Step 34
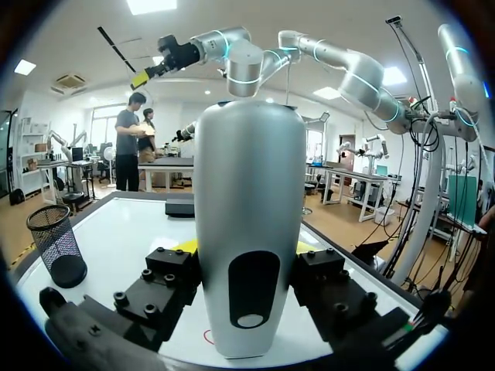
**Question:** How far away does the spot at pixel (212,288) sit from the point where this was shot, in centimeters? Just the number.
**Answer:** 7.4

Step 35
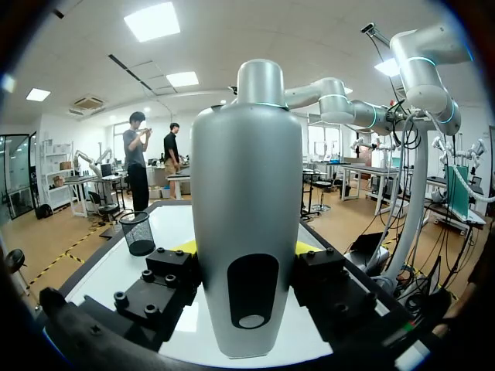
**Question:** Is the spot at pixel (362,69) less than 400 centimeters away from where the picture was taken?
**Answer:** yes

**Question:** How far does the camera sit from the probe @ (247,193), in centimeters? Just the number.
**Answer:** 6.4

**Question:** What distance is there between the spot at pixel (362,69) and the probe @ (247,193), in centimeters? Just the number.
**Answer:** 351.1

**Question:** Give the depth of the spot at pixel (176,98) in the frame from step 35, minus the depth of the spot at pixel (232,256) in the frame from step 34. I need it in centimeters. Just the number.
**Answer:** 353.9

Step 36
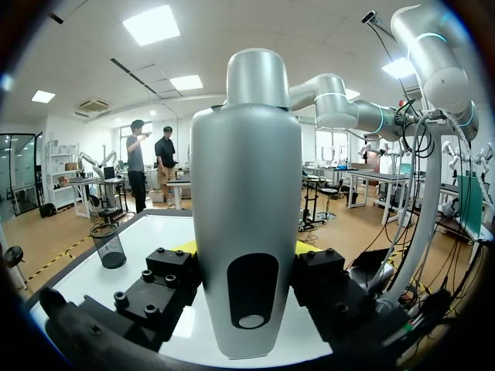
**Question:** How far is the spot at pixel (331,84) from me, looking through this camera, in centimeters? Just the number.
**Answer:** 39.8

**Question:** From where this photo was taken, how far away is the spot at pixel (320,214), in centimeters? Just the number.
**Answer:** 263.2

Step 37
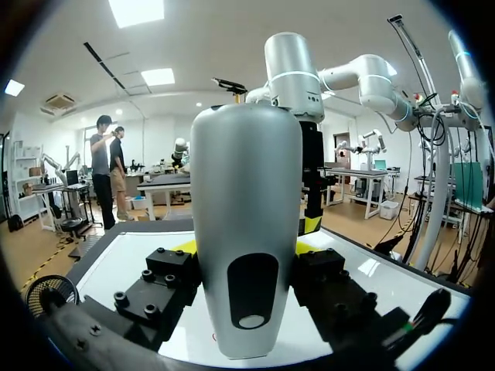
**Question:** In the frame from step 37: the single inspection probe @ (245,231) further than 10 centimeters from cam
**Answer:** no

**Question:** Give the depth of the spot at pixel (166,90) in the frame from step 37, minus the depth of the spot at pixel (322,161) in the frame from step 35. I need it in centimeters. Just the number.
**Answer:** -128.4

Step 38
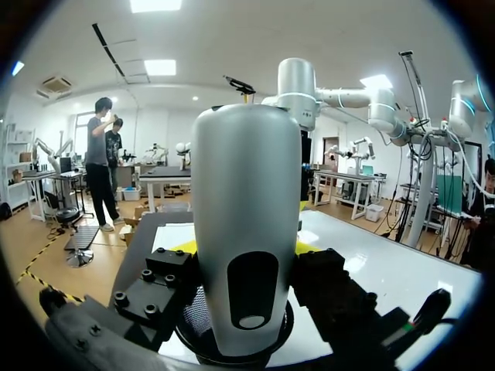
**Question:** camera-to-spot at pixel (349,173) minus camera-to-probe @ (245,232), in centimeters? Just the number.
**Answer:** 469.1

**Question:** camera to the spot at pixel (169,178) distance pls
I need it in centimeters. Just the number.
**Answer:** 136.1

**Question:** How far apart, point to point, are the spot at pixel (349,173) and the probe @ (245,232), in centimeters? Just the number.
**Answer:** 582.3

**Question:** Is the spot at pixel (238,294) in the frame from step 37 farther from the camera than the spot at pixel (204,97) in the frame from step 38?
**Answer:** no

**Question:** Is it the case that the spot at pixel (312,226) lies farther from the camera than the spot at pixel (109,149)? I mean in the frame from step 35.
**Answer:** no

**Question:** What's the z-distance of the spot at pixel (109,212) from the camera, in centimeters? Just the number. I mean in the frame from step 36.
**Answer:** 140.2

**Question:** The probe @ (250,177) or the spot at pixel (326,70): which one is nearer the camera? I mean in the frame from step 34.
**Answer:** probe @ (250,177)

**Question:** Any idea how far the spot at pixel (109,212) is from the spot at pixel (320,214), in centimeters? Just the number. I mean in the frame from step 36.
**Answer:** 319.3

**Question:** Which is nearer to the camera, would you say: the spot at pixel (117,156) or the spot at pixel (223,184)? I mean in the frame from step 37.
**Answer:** spot at pixel (223,184)

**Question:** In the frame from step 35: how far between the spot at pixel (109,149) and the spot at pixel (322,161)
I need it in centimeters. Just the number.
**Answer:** 544.6

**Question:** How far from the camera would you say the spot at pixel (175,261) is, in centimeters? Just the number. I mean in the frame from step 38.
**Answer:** 7.2

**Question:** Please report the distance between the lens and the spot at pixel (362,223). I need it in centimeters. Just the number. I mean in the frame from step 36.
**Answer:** 210.4

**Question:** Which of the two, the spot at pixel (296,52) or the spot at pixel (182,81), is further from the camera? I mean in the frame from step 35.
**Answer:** spot at pixel (182,81)

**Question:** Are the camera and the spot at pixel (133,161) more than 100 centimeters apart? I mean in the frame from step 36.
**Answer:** yes

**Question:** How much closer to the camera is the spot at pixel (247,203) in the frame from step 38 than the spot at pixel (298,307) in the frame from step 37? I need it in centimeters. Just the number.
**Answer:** 9.2

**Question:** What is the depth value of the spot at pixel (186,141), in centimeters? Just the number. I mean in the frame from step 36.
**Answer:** 502.8

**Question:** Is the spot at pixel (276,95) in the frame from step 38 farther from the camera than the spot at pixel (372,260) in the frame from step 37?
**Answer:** yes

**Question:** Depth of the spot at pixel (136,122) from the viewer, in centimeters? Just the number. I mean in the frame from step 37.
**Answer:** 404.2

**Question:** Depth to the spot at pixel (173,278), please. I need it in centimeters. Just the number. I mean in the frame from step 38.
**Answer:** 6.3

